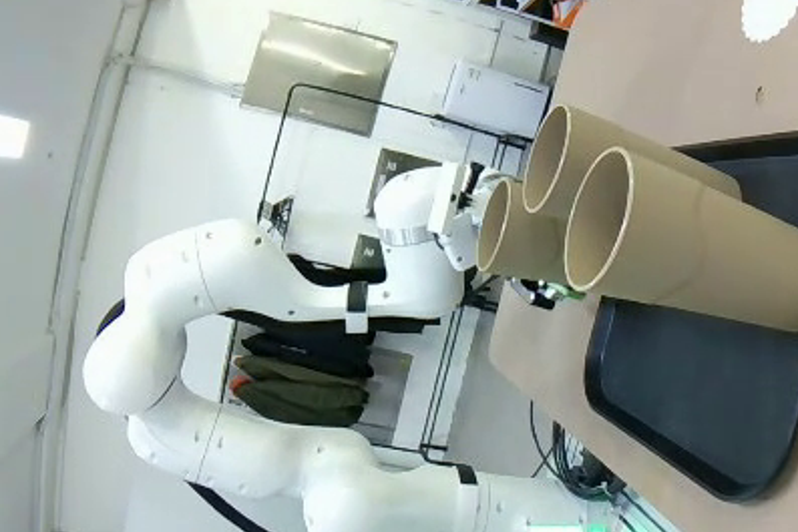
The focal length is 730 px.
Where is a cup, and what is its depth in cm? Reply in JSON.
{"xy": [656, 237], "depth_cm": 38.2}
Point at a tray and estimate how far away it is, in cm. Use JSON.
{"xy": [710, 390], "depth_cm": 55.2}
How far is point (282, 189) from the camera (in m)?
4.072
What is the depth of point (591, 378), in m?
0.740
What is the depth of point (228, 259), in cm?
81.2
